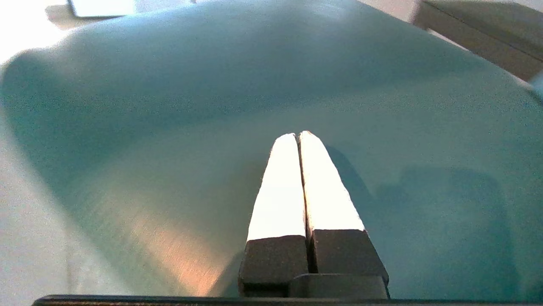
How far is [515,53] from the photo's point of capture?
0.532m

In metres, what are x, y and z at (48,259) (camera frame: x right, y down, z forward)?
(-0.454, 0.210, 0.556)

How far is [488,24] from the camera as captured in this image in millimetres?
576

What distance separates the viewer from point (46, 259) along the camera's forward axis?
55.2 centimetres

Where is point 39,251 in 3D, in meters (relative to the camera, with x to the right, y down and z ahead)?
(-0.449, 0.184, 0.527)

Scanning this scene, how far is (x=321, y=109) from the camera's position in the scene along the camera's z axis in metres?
0.202

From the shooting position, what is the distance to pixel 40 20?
4.502 ft

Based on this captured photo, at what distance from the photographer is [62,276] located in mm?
604

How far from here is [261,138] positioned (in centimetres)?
18.0

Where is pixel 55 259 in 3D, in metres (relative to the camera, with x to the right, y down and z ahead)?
(-0.470, 0.224, 0.594)

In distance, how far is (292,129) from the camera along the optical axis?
18.4 cm

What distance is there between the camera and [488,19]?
595mm
